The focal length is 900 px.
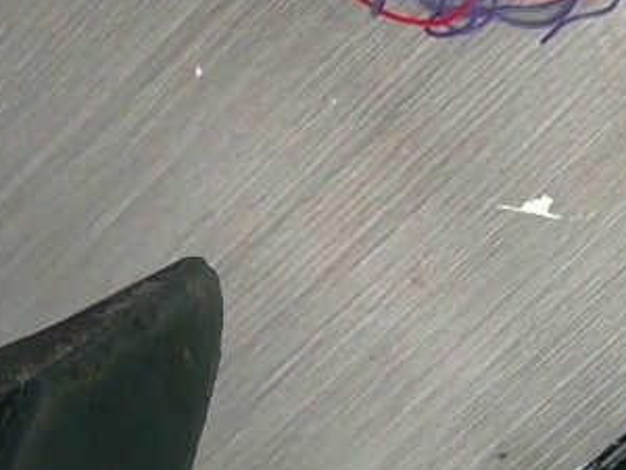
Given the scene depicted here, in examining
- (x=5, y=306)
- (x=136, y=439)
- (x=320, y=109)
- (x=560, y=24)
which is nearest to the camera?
(x=136, y=439)

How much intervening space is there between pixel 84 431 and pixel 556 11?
235 mm

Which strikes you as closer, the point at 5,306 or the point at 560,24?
the point at 560,24

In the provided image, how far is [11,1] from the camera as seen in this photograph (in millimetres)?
309

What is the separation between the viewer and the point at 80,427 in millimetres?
109

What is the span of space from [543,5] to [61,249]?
7.39 inches

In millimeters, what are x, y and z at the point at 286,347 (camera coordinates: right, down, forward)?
(-8, 42, 349)

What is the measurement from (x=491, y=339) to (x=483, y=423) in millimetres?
37

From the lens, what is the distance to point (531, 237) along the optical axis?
32.7 centimetres

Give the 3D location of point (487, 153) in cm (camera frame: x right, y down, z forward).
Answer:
(6.2, -2.9, 31.6)

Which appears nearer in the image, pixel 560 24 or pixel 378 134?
pixel 560 24

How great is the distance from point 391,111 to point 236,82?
0.173ft

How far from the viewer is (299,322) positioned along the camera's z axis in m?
0.345

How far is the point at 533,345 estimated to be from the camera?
1.127 ft

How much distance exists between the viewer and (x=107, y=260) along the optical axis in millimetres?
340

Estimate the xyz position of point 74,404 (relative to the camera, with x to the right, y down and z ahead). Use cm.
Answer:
(-2.5, 1.8, 10.7)

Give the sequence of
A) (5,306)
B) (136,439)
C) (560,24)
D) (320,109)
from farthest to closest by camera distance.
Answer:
(5,306) → (320,109) → (560,24) → (136,439)

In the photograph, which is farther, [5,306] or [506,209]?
[5,306]

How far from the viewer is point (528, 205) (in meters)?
0.322

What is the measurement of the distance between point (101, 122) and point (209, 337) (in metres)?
0.186

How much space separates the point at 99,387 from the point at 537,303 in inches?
9.82

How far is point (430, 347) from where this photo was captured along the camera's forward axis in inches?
13.62

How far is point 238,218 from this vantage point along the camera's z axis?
1.087ft
